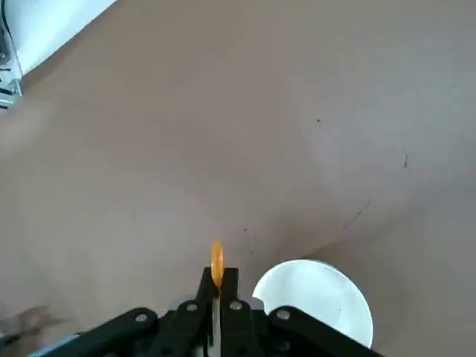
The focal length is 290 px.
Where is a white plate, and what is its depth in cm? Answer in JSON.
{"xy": [313, 286], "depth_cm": 31.6}
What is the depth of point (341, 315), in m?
0.30
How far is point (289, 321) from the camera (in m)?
0.10
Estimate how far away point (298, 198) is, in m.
0.33
